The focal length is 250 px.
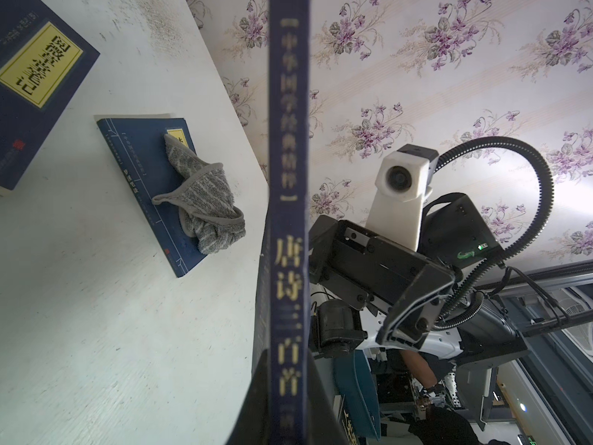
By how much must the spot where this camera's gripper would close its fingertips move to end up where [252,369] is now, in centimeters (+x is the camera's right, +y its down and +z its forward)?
(-6.5, 16.3, 29.0)

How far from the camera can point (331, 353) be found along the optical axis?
467 mm

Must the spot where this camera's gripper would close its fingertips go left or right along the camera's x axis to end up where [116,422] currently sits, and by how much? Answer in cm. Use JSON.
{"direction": "left", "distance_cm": 15.2}

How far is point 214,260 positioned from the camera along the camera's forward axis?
384mm

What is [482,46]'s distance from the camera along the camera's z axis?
1.814 ft

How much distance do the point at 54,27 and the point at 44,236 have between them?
8.13 inches

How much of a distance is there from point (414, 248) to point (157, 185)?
0.991 feet

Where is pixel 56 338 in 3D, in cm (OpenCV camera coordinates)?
(-18.7, 8.5, 18.9)

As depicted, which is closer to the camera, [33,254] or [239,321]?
[33,254]

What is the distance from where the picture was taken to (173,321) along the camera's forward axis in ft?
0.944

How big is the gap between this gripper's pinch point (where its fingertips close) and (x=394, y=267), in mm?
161

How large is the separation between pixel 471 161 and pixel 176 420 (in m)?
0.759

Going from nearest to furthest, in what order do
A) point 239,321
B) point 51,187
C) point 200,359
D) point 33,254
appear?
point 33,254 < point 51,187 < point 200,359 < point 239,321

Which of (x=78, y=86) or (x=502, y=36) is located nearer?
(x=78, y=86)

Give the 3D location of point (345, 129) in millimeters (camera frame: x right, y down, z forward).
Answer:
(129, -232, 664)

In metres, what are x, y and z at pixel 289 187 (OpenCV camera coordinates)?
(-0.002, -0.007, 0.056)

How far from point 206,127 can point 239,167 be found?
10.7 centimetres

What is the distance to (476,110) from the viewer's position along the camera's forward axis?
599 mm

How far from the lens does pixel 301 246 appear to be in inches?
2.26

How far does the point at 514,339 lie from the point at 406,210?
0.394 metres

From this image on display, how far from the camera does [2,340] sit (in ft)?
0.534

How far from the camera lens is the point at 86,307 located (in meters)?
0.212

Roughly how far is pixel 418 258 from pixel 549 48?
65.3 cm

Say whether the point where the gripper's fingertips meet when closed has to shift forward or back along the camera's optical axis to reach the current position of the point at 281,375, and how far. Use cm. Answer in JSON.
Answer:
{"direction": "back", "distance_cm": 3.6}

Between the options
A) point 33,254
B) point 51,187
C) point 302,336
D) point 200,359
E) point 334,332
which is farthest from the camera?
point 334,332

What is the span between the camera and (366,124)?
0.650m
